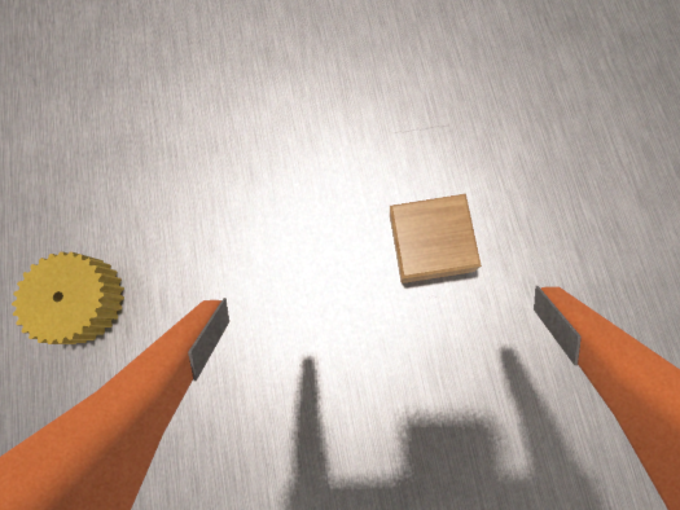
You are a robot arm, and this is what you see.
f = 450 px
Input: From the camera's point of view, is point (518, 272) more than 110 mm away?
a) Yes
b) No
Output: a)
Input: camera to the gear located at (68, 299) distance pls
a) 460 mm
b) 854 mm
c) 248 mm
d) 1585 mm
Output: c)
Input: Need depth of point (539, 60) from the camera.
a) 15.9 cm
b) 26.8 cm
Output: b)
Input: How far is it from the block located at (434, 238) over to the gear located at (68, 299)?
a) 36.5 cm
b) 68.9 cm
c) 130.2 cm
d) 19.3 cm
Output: d)
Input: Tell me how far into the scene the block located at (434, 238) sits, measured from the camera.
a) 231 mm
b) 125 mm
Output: a)
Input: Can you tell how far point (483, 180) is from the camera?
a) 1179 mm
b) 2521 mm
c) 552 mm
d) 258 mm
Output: d)
